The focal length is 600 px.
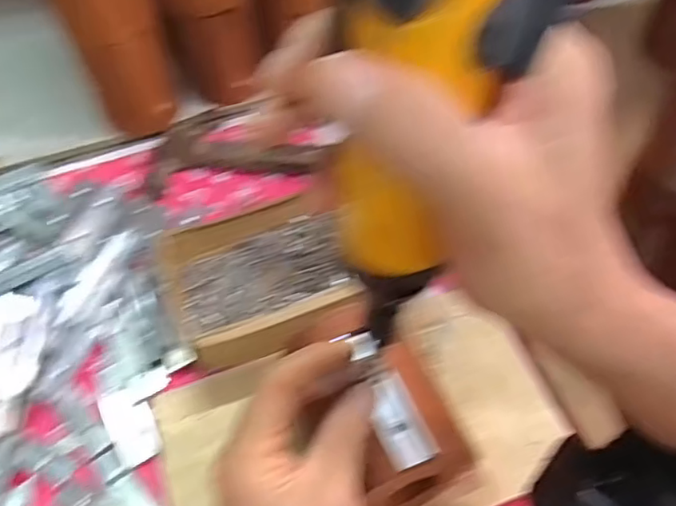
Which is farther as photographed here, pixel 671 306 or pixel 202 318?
pixel 202 318

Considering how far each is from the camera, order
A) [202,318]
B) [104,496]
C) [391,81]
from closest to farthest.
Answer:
[391,81], [104,496], [202,318]

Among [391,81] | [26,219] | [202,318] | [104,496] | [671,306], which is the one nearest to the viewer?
[391,81]

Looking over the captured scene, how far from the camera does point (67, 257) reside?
1.512ft

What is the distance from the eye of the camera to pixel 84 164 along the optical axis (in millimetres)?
553

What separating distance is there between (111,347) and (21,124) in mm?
382

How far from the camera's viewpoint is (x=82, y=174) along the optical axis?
54.4 cm

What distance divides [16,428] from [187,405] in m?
0.111

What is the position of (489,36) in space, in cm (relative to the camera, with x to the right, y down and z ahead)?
(3.5, -5.0, 13.9)

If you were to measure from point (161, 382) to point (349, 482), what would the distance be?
197 millimetres

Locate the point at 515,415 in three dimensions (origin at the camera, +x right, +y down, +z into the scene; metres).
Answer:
(0.112, 0.102, 0.377)

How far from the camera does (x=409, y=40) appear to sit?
0.459ft

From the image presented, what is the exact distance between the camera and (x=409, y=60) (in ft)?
0.466

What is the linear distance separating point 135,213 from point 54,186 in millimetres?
89

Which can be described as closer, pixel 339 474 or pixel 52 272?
pixel 339 474

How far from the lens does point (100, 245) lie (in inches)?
18.52

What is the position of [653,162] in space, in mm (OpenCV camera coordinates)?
(194, -56, 369)

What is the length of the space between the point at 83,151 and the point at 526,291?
502mm

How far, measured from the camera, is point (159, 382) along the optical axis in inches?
16.24

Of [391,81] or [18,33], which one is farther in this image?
[18,33]

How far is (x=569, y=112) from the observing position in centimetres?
16.2

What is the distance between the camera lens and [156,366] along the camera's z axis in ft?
1.379

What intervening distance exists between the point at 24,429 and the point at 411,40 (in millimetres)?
375
